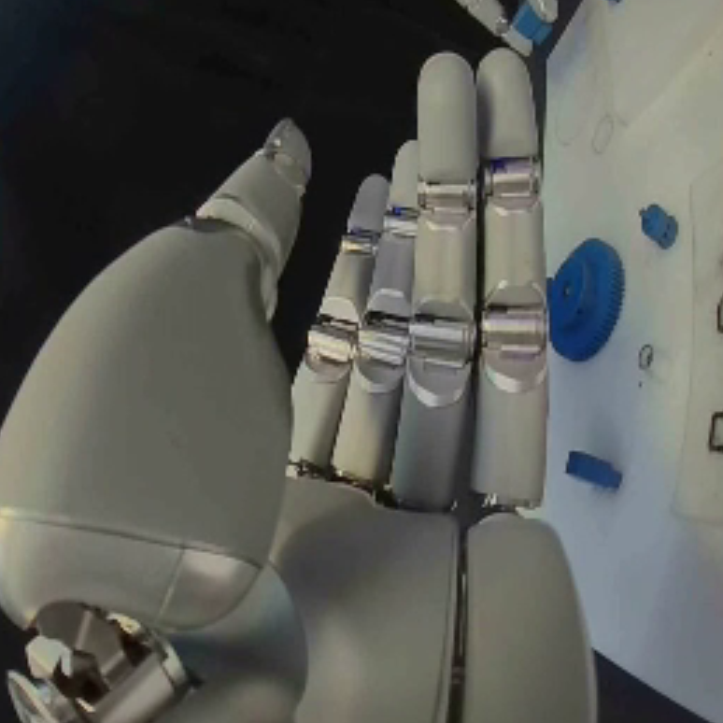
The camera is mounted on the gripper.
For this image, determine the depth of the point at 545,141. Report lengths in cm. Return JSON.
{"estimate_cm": 31.9}
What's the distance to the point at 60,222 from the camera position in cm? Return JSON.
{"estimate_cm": 49.5}
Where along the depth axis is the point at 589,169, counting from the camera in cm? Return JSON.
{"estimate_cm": 24.3}
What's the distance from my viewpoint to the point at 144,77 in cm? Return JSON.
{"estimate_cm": 52.3}
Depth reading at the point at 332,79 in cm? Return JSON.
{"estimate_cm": 56.7}
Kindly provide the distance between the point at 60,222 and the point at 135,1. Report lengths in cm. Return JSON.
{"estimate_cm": 41.6}
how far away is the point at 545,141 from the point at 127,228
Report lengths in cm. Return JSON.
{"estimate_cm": 58.4}
